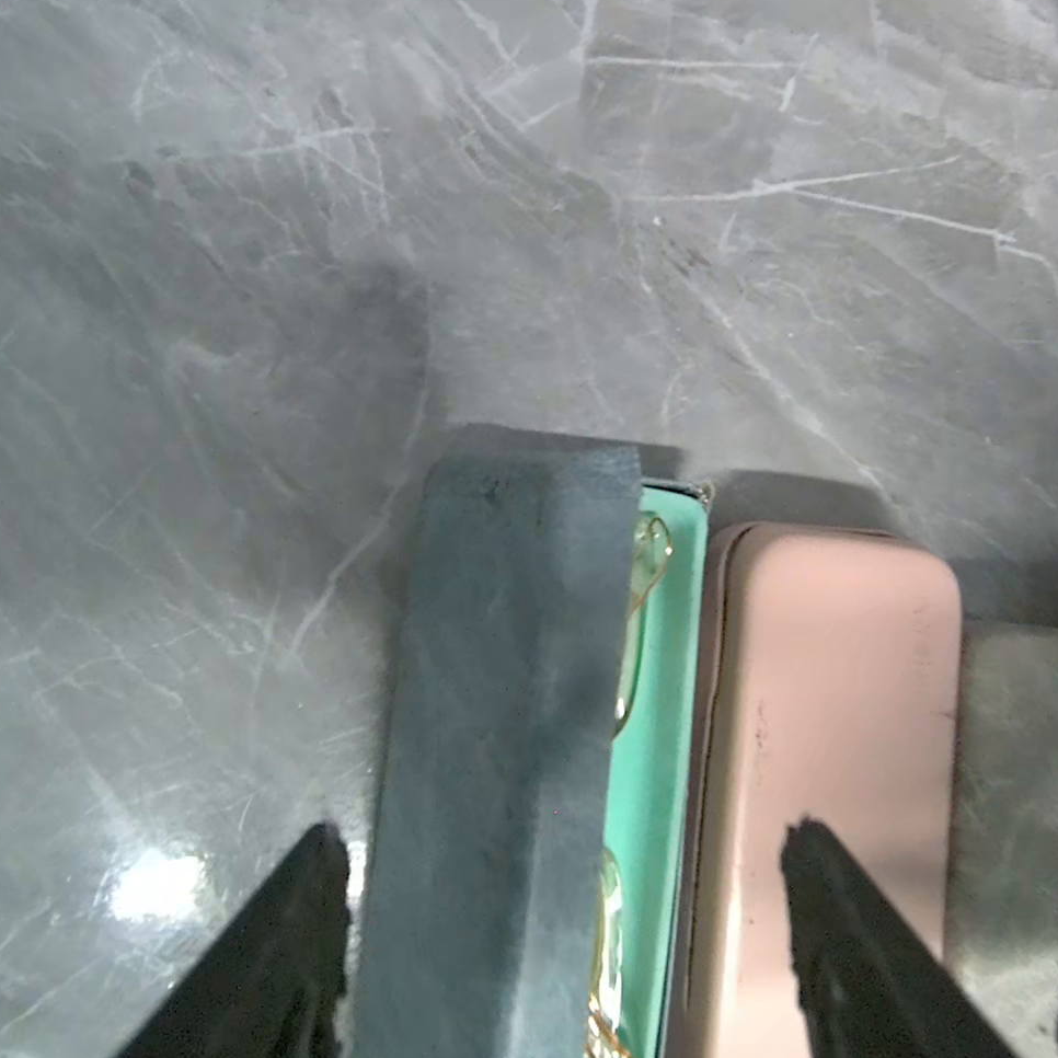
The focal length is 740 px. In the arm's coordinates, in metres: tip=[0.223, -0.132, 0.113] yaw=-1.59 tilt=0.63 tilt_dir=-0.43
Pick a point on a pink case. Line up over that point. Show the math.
Pink case: at (829, 610)
Going straight down, the gripper lands at: (540, 792)
Gap right in the picture ≈ 0.087 m
Gap up in the picture ≈ 0.019 m
Picture right, in the arm's axes = (cos(yaw), sin(yaw)) = (cos(-1.59), sin(-1.59)) = (-0.019, -1.000)
Picture up, in the arm's axes = (-sin(yaw), cos(yaw)) = (1.000, -0.019)
Move = gap right × picture right + gap up × picture up = 0.087 × (-0.019, -1.000) + 0.019 × (1.000, -0.019) = (0.017, -0.087) m
Goal = tip + move = (0.223, -0.132) + (0.017, -0.087) = (0.240, -0.219) m
Length of the move = √(0.017² + (-0.087)²) = 0.089 m
Lined up to begin with (within 0.02 m)? 0.089 ≥ 0.02, so no
